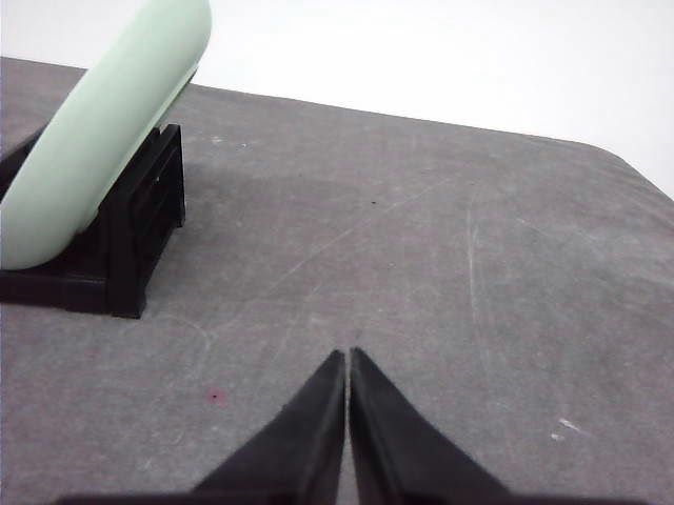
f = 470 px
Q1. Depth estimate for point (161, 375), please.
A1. 25.4 cm

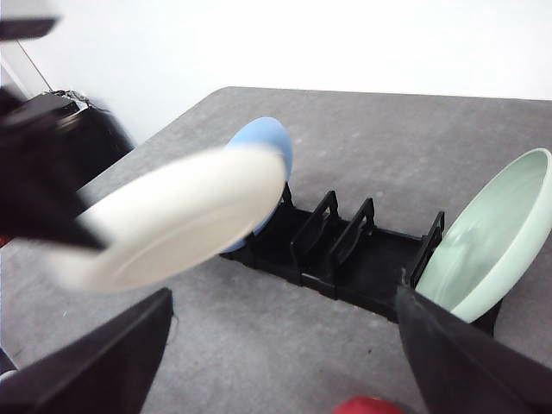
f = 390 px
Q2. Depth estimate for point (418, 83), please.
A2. 76.3 cm

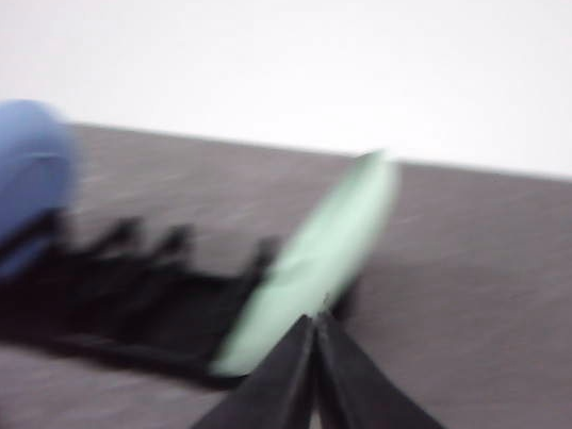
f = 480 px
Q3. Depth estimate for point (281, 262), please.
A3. 45.7 cm

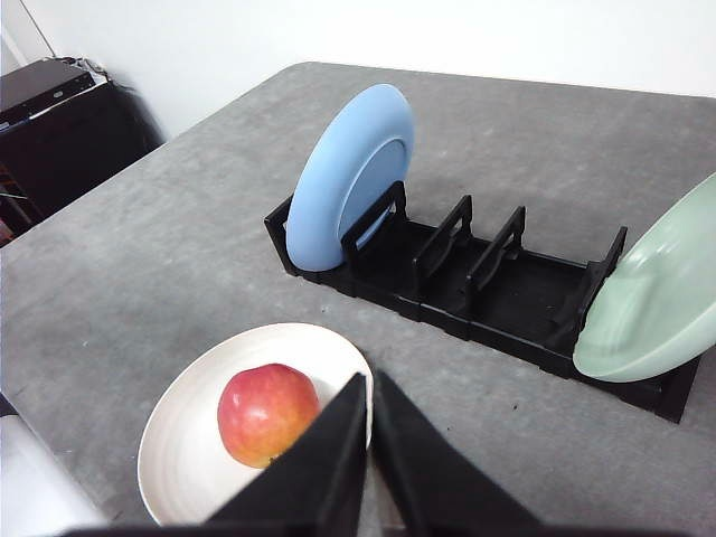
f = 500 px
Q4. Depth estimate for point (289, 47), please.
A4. 107.0 cm

